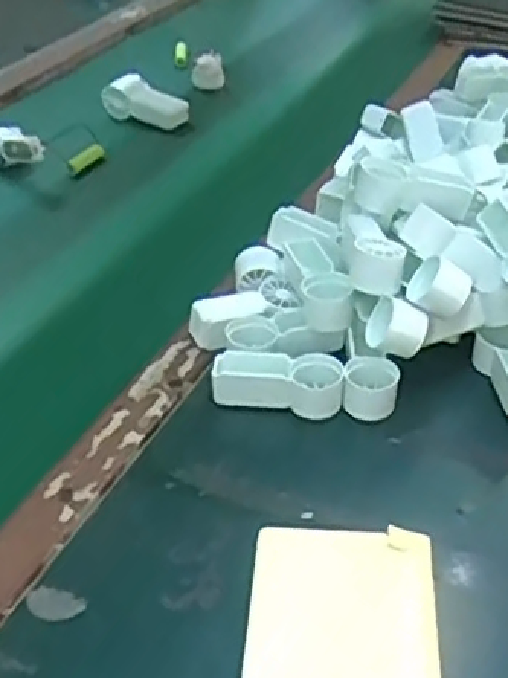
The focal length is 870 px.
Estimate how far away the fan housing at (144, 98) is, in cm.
102.0
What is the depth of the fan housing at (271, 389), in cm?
63.1
